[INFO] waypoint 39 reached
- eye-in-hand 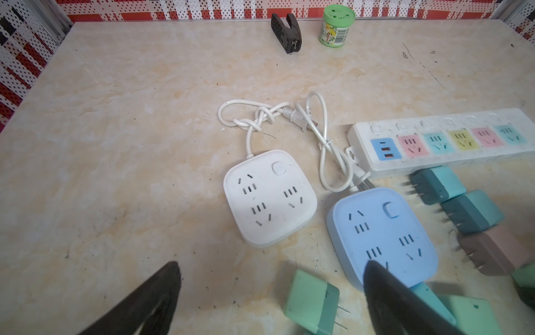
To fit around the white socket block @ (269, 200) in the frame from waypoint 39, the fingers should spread 3.8 inches.
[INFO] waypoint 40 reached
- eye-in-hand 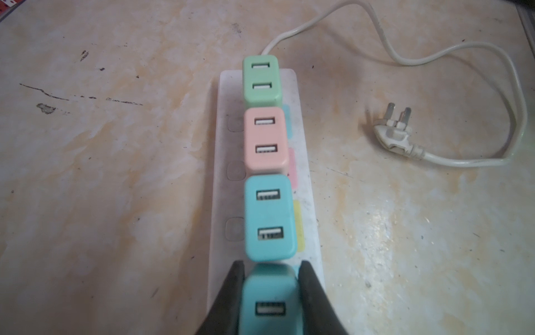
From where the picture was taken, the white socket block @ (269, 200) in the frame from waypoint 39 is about 8.6 inches away.
